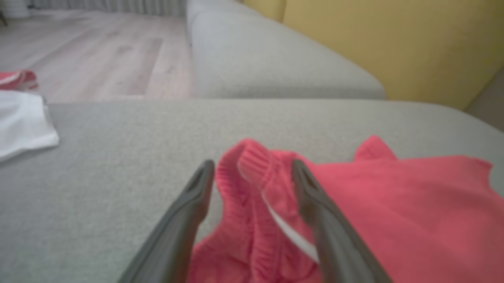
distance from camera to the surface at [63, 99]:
0.88 meters
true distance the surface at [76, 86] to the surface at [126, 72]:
0.28 meters
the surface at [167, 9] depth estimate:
2.76 meters
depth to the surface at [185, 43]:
1.78 meters
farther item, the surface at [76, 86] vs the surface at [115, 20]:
the surface at [115, 20]
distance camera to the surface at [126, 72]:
1.17 meters
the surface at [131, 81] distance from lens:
1.09 meters
